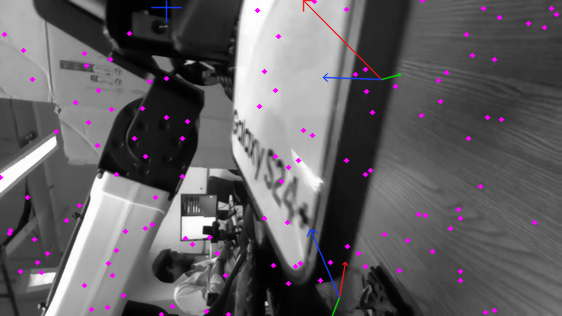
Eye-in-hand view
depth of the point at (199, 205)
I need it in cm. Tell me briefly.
About 499.8 cm.
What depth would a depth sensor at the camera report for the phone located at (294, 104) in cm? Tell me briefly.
It's roughly 5.4 cm from the lens.
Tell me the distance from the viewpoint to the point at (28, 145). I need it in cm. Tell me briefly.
It's roughly 350.7 cm from the lens.
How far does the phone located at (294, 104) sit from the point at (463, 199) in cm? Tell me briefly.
I get 40.4 cm.
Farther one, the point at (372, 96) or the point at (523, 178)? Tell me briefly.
The point at (523, 178) is farther.
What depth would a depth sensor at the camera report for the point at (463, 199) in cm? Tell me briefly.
Depth: 37.2 cm.
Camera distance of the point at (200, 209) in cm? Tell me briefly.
I'd estimate 500.5 cm.
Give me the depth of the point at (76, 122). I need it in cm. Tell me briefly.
It's about 70.3 cm away.
